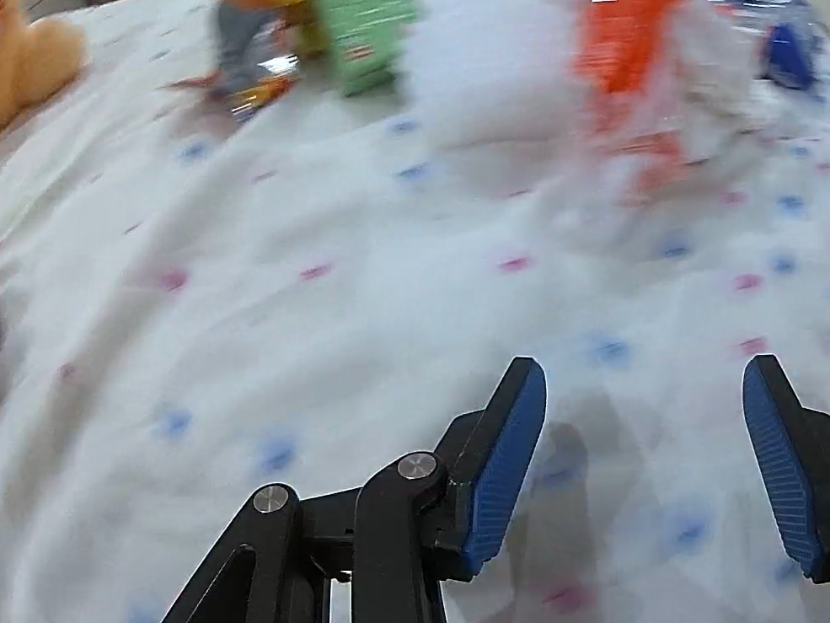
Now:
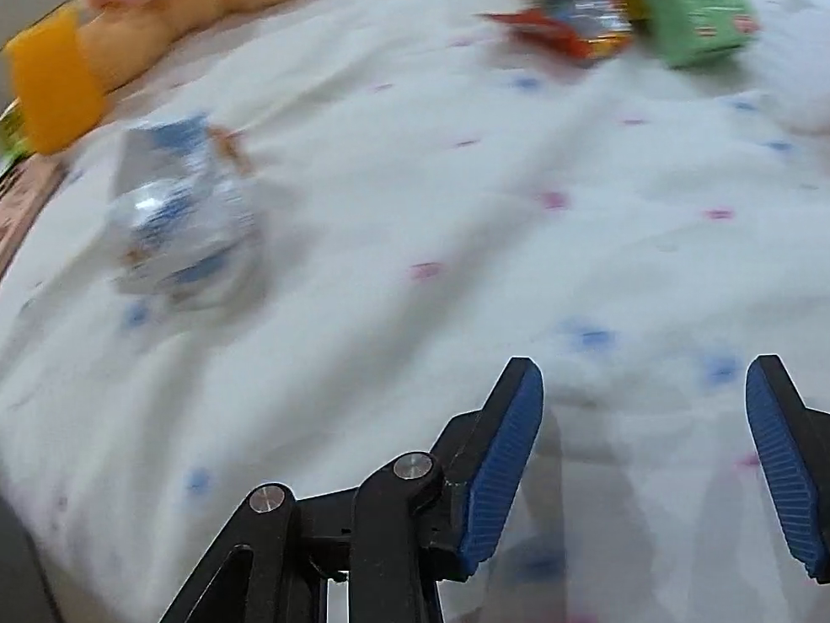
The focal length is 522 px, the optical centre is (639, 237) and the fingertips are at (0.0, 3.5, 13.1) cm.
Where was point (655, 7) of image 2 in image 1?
[326, 34]
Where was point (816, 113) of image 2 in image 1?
[456, 124]
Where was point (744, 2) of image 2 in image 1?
[415, 6]
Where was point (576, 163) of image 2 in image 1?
[203, 235]
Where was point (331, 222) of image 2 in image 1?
[38, 325]
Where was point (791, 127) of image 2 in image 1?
[440, 144]
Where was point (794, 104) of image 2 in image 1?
[437, 117]
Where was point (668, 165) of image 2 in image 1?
[283, 221]
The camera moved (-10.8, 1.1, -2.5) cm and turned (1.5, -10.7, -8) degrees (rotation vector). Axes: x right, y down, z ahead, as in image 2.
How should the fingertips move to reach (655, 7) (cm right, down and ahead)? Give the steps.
Same point in image 1: (326, 34)
Lens distortion: too large to triangulate
Depth ≈ 25.6 cm
Right of the camera ≈ 0.9 cm
Down from the camera ≈ -12.1 cm
From the fingertips = (right, down, depth) − fingertips = (0.9, -12.1, 25.6) − (0.0, 3.5, 13.1) = (0.9, -15.6, 12.5) cm
If I closed now, would that point be between the fingertips? no
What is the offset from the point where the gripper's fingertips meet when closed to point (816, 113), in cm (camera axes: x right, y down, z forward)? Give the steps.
Same point in image 1: (456, 124)
Lens distortion: too large to triangulate
Depth ≈ 23.7 cm
Right of the camera ≈ 8.5 cm
Down from the camera ≈ -6.0 cm
From the fingertips = (right, down, depth) − fingertips = (8.5, -6.0, 23.7) − (0.0, 3.5, 13.1) = (8.5, -9.5, 10.6) cm
If I closed now, would that point be between the fingertips? no
